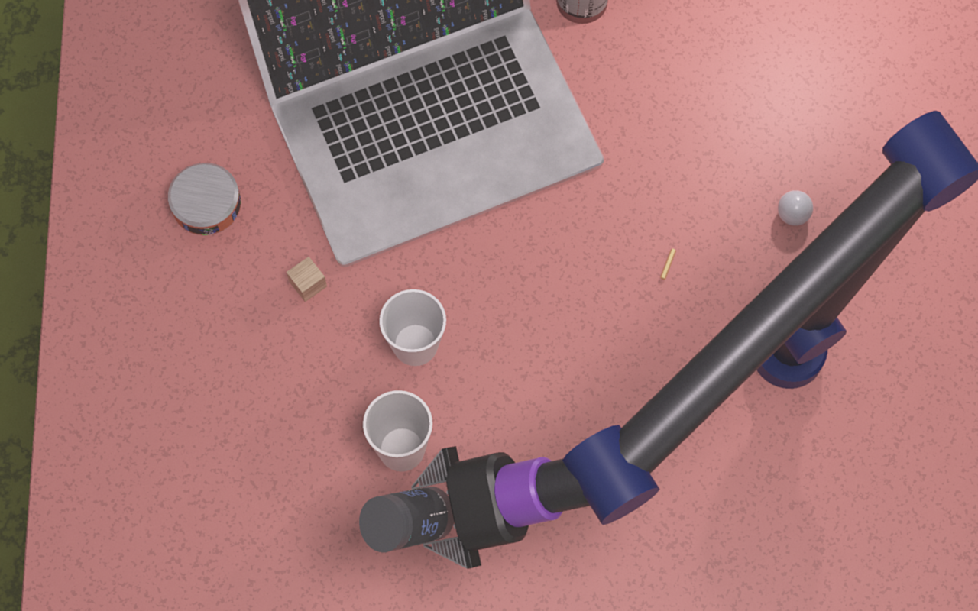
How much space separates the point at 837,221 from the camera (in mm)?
1625

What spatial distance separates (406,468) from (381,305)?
209 mm

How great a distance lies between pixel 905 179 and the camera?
1611mm

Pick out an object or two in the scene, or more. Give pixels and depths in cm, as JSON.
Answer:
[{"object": "cup", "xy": [398, 429], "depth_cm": 202.1}, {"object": "bottle", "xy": [406, 518], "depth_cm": 170.2}]

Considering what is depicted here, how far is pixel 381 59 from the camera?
7.127 ft

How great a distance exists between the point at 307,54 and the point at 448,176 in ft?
0.746

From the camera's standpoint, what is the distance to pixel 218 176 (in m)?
2.099

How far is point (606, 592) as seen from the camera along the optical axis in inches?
77.17

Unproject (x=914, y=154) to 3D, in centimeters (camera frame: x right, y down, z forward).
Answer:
(39.6, -14.0, 161.0)

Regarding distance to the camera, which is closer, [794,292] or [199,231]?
[794,292]

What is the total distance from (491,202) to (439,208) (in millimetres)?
64

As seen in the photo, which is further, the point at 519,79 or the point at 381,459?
the point at 519,79

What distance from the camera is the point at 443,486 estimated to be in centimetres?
200.2

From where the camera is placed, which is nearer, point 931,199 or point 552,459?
point 931,199

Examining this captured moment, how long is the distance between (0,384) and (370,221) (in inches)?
34.26

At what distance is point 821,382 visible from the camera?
204.8 centimetres

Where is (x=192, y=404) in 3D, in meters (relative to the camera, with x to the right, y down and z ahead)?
(-0.349, 0.116, 2.035)

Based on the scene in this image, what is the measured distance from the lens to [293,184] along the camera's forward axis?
2.134m
